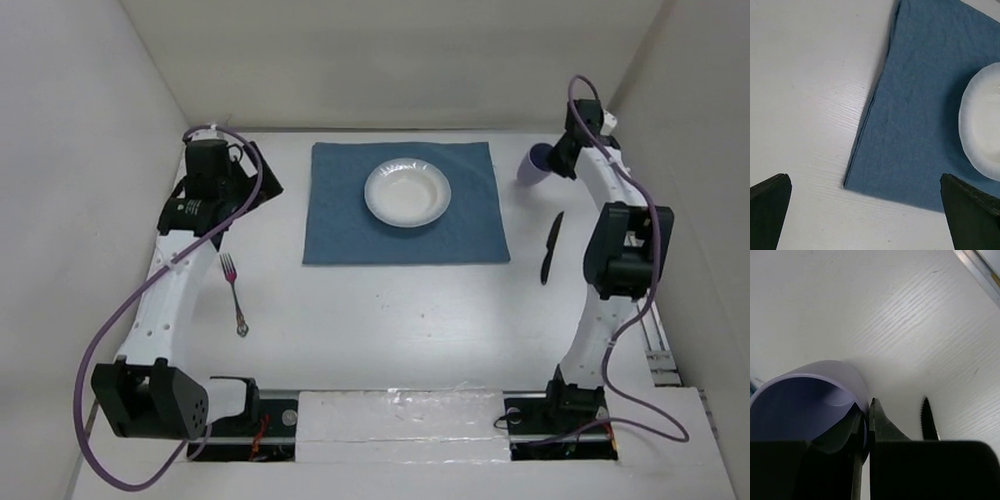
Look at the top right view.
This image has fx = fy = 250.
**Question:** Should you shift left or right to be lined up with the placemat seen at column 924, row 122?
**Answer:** Right

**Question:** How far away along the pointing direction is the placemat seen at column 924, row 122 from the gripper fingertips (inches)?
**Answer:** 8.7 inches

